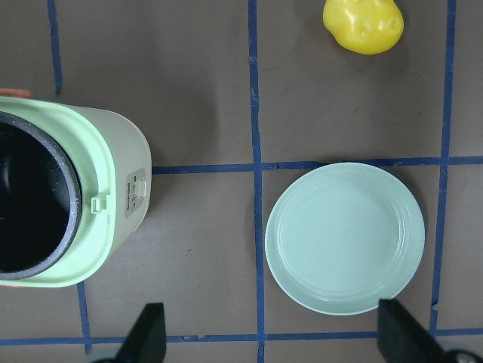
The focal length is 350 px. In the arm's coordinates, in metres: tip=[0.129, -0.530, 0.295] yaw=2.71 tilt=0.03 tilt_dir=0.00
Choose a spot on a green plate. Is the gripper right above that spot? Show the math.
Green plate: at (345, 238)
Going straight down, the gripper lands at: (259, 201)
Error right in the image: about 0.112 m
Error up in the image: about -0.050 m
Image right, in the arm's axes = (cos(yaw), sin(yaw)) = (cos(2.71), sin(2.71)) = (-0.908, 0.418)
Image up, in the arm's axes = (-sin(yaw), cos(yaw)) = (-0.418, -0.908)
Move = error right * image right + error up * image up = 0.112 * (-0.908, 0.418) + (-0.050) * (-0.418, -0.908) = (-0.081, 0.092) m
Goal = tip + move = (0.129, -0.530) + (-0.081, 0.092) = (0.048, -0.438) m
Distance to move = sqrt((-0.081)^2 + 0.092^2) = 0.123 m
Lined up (within 0.02 m)? 0.123 >= 0.02, so no
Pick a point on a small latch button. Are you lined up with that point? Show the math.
Small latch button: at (143, 188)
Going straight down, the gripper lands at: (259, 201)
Error right in the image: about -0.129 m
Error up in the image: about 0.029 m
Image right, in the arm's axes = (cos(yaw), sin(yaw)) = (cos(2.71), sin(2.71)) = (-0.908, 0.418)
Image up, in the arm's axes = (-sin(yaw), cos(yaw)) = (-0.418, -0.908)
Move = error right * image right + error up * image up = -0.129 * (-0.908, 0.418) + 0.029 * (-0.418, -0.908) = (0.105, -0.080) m
Goal = tip + move = (0.129, -0.530) + (0.105, -0.080) = (0.234, -0.610) m
Distance to move = sqrt(0.105^2 + (-0.080)^2) = 0.132 m
Lined up (within 0.02 m)? 0.132 >= 0.02, so no
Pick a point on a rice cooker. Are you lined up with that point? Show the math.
Rice cooker: at (72, 200)
Going straight down, the gripper lands at: (259, 201)
Error right in the image: about -0.147 m
Error up in the image: about 0.036 m
Image right, in the arm's axes = (cos(yaw), sin(yaw)) = (cos(2.71), sin(2.71)) = (-0.908, 0.418)
Image up, in the arm's axes = (-sin(yaw), cos(yaw)) = (-0.418, -0.908)
Move = error right * image right + error up * image up = -0.147 * (-0.908, 0.418) + 0.036 * (-0.418, -0.908) = (0.118, -0.094) m
Goal = tip + move = (0.129, -0.530) + (0.118, -0.094) = (0.247, -0.624) m
Distance to move = sqrt(0.118^2 + (-0.094)^2) = 0.151 m
Lined up (within 0.02 m)? 0.151 >= 0.02, so no
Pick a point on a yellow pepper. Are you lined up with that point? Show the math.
Yellow pepper: at (362, 25)
Going straight down, the gripper lands at: (259, 201)
Error right in the image: about 0.113 m
Error up in the image: about 0.201 m
Image right, in the arm's axes = (cos(yaw), sin(yaw)) = (cos(2.71), sin(2.71)) = (-0.908, 0.418)
Image up, in the arm's axes = (-sin(yaw), cos(yaw)) = (-0.418, -0.908)
Move = error right * image right + error up * image up = 0.113 * (-0.908, 0.418) + 0.201 * (-0.418, -0.908) = (-0.187, -0.135) m
Goal = tip + move = (0.129, -0.530) + (-0.187, -0.135) = (-0.058, -0.665) m
Distance to move = sqrt((-0.187)^2 + (-0.135)^2) = 0.231 m
Lined up (within 0.02 m)? 0.231 >= 0.02, so no
